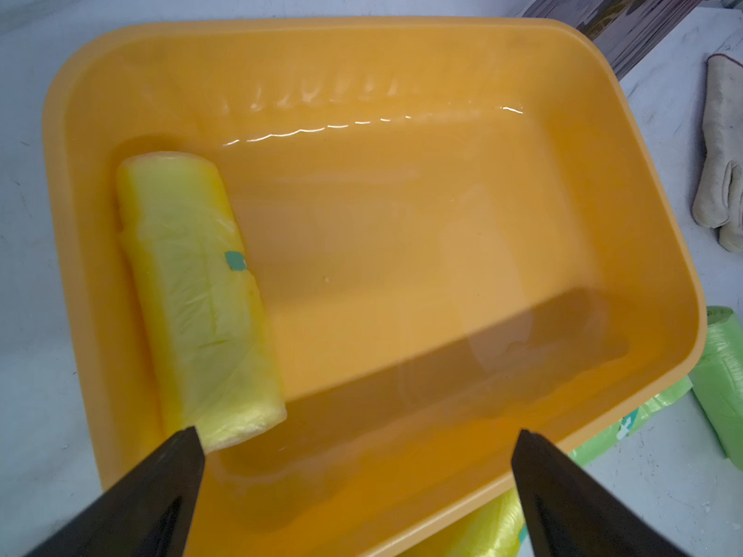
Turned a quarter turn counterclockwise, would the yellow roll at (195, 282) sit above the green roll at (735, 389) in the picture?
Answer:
no
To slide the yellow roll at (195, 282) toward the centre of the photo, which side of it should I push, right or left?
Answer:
left
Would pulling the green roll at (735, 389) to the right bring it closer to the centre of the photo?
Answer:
no
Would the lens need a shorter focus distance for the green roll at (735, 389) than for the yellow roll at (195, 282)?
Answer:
no
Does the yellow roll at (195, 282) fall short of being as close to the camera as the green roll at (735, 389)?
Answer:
no
